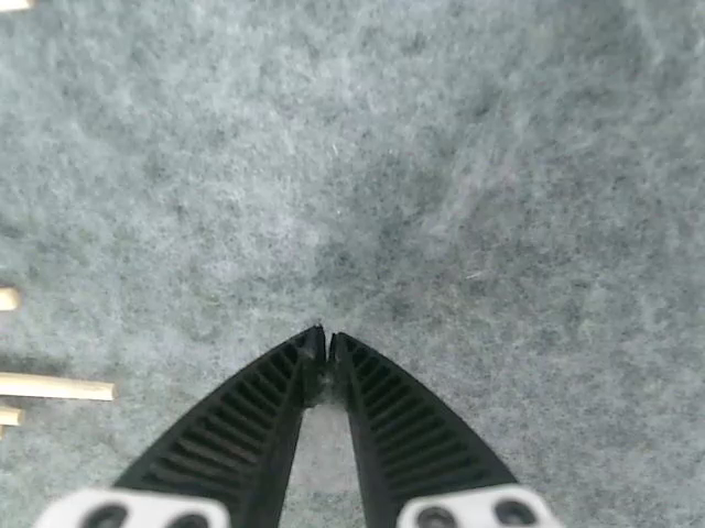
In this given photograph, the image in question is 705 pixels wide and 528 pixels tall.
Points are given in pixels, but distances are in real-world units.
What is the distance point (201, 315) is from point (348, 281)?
1.59 inches

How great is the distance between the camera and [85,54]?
0.115 meters

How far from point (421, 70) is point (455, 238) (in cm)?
4.1

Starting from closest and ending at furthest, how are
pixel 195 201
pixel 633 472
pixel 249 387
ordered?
pixel 249 387, pixel 195 201, pixel 633 472

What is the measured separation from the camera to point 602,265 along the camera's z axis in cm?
12.8

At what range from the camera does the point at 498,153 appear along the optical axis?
0.395 ft

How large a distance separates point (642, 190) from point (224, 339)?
11.3 centimetres

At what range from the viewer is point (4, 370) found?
13.6 centimetres

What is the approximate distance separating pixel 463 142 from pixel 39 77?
101 millimetres

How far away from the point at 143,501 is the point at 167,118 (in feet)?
0.278

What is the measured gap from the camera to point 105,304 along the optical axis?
0.131 meters

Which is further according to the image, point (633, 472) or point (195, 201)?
point (633, 472)

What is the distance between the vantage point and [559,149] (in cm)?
12.0

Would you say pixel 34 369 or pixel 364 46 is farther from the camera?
pixel 34 369

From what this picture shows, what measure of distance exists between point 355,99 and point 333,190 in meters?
0.022

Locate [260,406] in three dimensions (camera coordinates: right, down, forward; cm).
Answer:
(-2.1, 2.8, 10.0)

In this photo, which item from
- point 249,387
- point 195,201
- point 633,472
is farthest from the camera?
point 633,472

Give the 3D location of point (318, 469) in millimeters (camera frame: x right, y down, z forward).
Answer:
(-13, 60, 145)

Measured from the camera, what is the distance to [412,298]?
131 mm

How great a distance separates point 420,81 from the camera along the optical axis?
11.7 centimetres

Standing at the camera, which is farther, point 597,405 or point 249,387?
point 597,405

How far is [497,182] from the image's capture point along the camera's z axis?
4.81 inches

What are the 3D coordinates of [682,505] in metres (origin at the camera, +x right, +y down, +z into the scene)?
(0.096, 0.073, 0.150)
